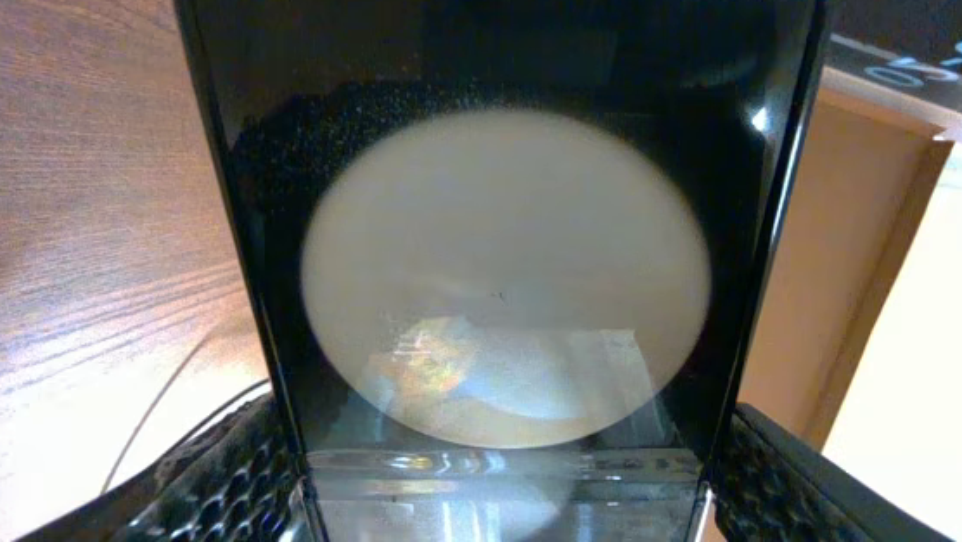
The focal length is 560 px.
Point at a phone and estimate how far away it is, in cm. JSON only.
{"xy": [507, 94], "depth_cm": 6.7}
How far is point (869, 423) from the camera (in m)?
1.980
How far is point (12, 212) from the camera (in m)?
0.211
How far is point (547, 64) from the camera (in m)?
0.066
